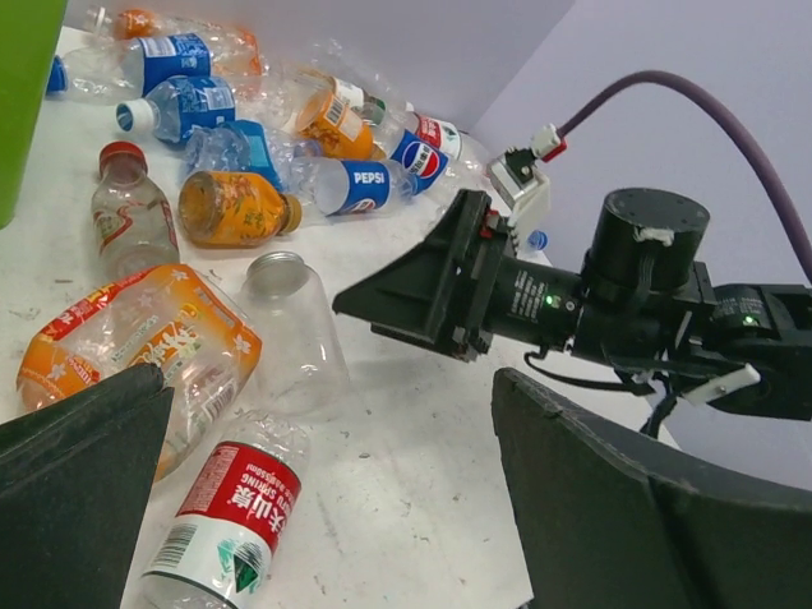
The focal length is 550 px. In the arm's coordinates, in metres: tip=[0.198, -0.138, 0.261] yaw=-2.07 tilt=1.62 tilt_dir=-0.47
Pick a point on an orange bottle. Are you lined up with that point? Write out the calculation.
Orange bottle: pixel (238, 213)
Spot straight below the gripper: (112, 601)
Offset right in the image ≈ 0.009 m
Offset up in the image ≈ 0.306 m
Image right, in the arm's axes = (cos(yaw), sin(yaw)) = (cos(-2.07), sin(-2.07)) = (-0.479, -0.878)
Image up, in the arm's axes = (-sin(yaw), cos(yaw)) = (0.878, -0.479)
Move = offset right · image right + offset up · image up = 0.009 · (-0.479, -0.878) + 0.306 · (0.878, -0.479) = (0.264, -0.154) m
New position = tip + move = (0.198, -0.138) + (0.264, -0.154) = (0.462, -0.292) m
Length of the move = √(0.264² + (-0.154)²) = 0.306 m
Lined up (within 0.02 m)? 0.306 ≥ 0.02, so no
